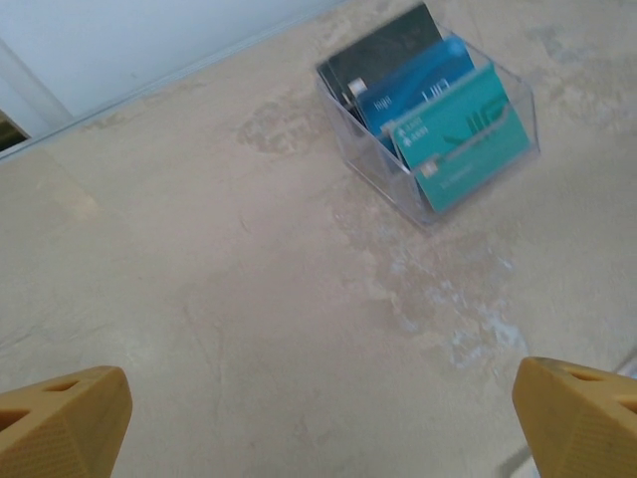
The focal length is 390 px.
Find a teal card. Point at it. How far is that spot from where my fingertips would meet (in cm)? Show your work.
Where the fingertips would meet: at (317, 378), depth ≈ 9.4 cm
Teal card: at (468, 133), depth ≈ 25.2 cm
Ahead = object depth - fingertip depth = 25.2 - 9.4 = 15.8 cm
Right of the fingertips ≈ 10.0 cm
Down from the fingertips ≈ -10.1 cm
Total distance = sqrt(ahead^2 + right^2 + down^2) = sqrt(15.8^2 + 10.0^2 + (-10.1)^2) = 21.3 cm
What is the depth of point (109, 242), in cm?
32.4
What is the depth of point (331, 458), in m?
0.199
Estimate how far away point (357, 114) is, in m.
0.260
